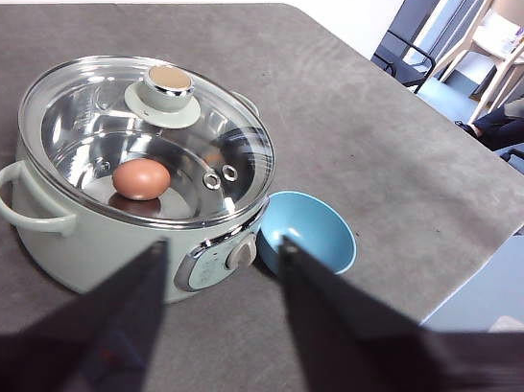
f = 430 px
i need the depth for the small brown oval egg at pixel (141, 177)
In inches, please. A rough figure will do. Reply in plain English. From the lens, the small brown oval egg at pixel (141, 177) is about 18in away.
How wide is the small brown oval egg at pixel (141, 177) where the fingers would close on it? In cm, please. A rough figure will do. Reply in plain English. A grasp on the small brown oval egg at pixel (141, 177) requires a jaw opening of about 6cm.
